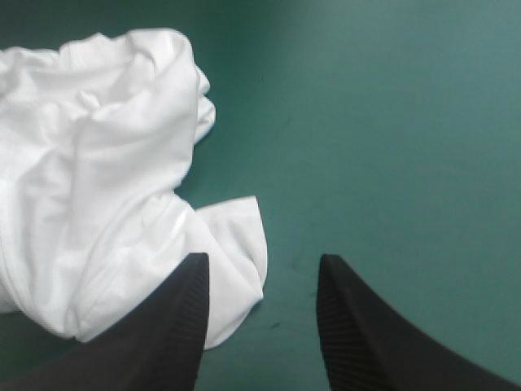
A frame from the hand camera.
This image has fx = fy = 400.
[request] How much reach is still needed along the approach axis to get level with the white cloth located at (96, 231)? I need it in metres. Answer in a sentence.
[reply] Counting only the direction the gripper points, the white cloth located at (96, 231) is ahead of the jaw tips by 0.126 metres.
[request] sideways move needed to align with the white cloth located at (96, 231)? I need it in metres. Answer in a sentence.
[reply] The arm's lateral step to align the jaws with the white cloth located at (96, 231) is 0.106 metres left.
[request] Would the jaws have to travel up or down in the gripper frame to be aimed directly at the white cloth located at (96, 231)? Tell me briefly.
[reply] The gripper should go down.
